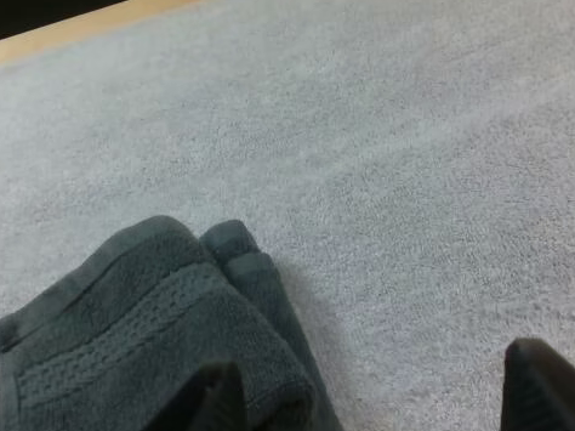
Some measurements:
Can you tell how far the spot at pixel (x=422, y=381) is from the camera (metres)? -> 0.351 metres
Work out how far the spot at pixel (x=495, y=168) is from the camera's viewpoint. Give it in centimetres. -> 43.0 centimetres
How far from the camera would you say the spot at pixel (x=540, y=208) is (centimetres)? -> 40.4 centimetres
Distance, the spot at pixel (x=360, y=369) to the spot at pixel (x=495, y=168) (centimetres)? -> 15.1 centimetres
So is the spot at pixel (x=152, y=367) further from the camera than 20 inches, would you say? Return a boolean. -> false
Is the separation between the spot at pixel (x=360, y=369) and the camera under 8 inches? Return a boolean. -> false
